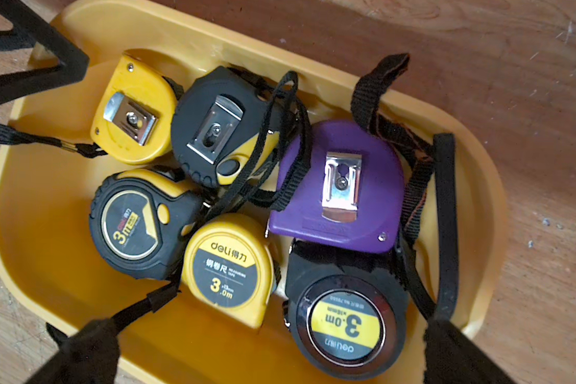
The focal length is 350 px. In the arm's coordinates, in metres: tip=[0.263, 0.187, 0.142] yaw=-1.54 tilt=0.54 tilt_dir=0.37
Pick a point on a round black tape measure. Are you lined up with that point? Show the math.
Round black tape measure: at (347, 325)
Where the gripper would land: (309, 261)
Offset right in the picture ≈ 0.018 m
Offset up in the picture ≈ -0.027 m
Picture right, in the arm's axes = (cos(yaw), sin(yaw)) = (cos(-1.54), sin(-1.54)) = (0.031, -1.000)
Picture up, in the arm's axes = (-sin(yaw), cos(yaw)) = (1.000, 0.031)
Move = offset right · picture right + offset up · picture up = 0.018 · (0.031, -1.000) + (-0.027) · (1.000, 0.031) = (-0.026, -0.019) m
Target = tip + move = (0.263, 0.187) + (-0.026, -0.019) = (0.237, 0.168) m
Length of the move = √((-0.026)² + (-0.019)²) = 0.032 m
Lined up (within 0.02 m)? 0.032 ≥ 0.02, so no
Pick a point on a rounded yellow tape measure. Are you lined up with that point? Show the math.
Rounded yellow tape measure: at (227, 265)
Where the gripper would land: (309, 261)
Offset right in the picture ≈ -0.045 m
Offset up in the picture ≈ -0.008 m
Picture right, in the arm's axes = (cos(yaw), sin(yaw)) = (cos(-1.54), sin(-1.54)) = (0.031, -1.000)
Picture up, in the arm's axes = (-sin(yaw), cos(yaw)) = (1.000, 0.031)
Move = offset right · picture right + offset up · picture up = -0.045 · (0.031, -1.000) + (-0.008) · (1.000, 0.031) = (-0.009, 0.045) m
Target = tip + move = (0.263, 0.187) + (-0.009, 0.045) = (0.254, 0.232) m
Length of the move = √((-0.009)² + 0.045²) = 0.046 m
Lined up (within 0.02 m)? 0.046 ≥ 0.02, so no
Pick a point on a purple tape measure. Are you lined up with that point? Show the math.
Purple tape measure: at (339, 184)
Where the gripper would land: (309, 261)
Offset right in the picture ≈ 0.014 m
Offset up in the picture ≈ 0.035 m
Picture right, in the arm's axes = (cos(yaw), sin(yaw)) = (cos(-1.54), sin(-1.54)) = (0.031, -1.000)
Picture up, in the arm's axes = (-sin(yaw), cos(yaw)) = (1.000, 0.031)
Move = offset right · picture right + offset up · picture up = 0.014 · (0.031, -1.000) + 0.035 · (1.000, 0.031) = (0.035, -0.013) m
Target = tip + move = (0.263, 0.187) + (0.035, -0.013) = (0.298, 0.174) m
Length of the move = √(0.035² + (-0.013)²) = 0.037 m
Lined up (within 0.02 m)? 0.037 ≥ 0.02, so no
